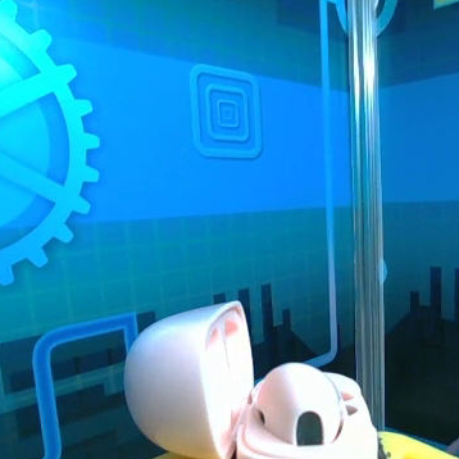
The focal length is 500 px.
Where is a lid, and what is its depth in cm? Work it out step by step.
Pixel: (190, 364)
Edges: (189, 312), (189, 457)
Span in the image = 457 − 312 = 145 px
Physical span ≈ 2.3 cm
Distance from the camera = focal length × physical span / span in the image = 500 × 2.3 / 145 = 7.9 cm
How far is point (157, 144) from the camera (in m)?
0.596
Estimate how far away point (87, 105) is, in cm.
53.2
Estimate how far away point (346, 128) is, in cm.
84.4
